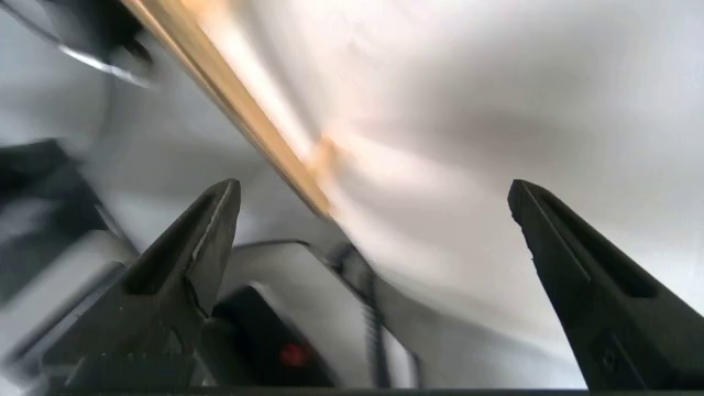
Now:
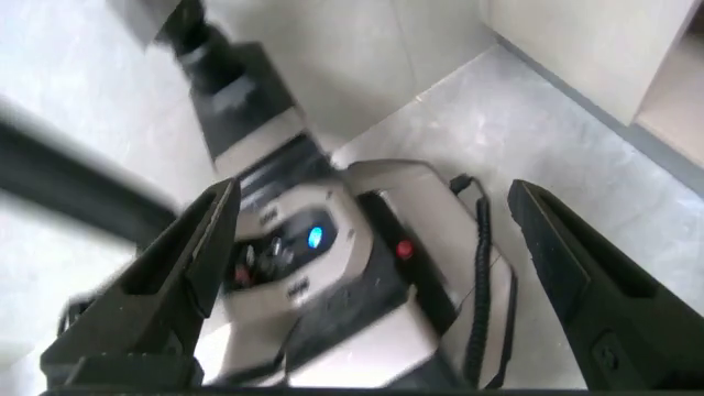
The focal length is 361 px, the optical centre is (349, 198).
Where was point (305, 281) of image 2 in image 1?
out of view
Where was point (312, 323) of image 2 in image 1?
out of view
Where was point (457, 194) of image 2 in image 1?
[338, 270]
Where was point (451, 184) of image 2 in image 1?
[329, 259]
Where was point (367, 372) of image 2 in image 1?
out of view
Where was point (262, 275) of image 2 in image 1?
out of view
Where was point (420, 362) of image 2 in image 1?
out of view
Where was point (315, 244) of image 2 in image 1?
out of view
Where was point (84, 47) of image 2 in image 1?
out of view
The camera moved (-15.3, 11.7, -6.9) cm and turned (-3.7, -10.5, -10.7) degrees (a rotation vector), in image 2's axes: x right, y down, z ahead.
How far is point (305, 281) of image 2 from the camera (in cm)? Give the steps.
In image 1: out of view, so can't triangulate
Depth ≈ 47.2 cm
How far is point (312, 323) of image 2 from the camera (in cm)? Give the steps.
In image 1: out of view, so can't triangulate
Depth ≈ 45.7 cm
